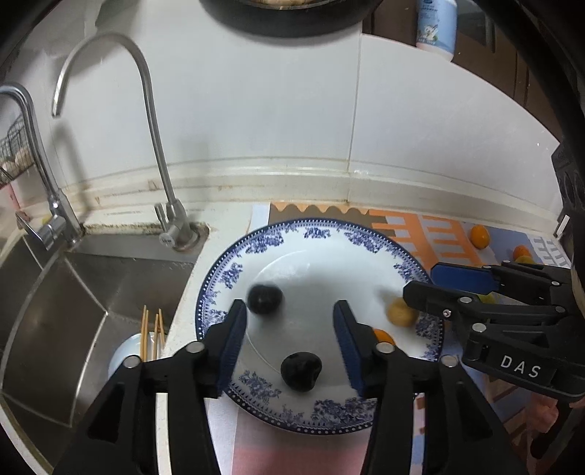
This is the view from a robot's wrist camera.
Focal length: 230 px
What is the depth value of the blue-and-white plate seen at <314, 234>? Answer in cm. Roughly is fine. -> around 25 cm
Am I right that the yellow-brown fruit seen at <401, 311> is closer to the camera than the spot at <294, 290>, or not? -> yes
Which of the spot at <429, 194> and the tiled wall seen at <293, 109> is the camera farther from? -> the spot at <429, 194>
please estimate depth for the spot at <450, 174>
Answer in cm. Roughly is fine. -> around 29 cm
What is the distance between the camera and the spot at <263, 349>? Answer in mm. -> around 158 mm
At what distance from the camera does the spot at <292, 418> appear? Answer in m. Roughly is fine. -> around 0.11 m
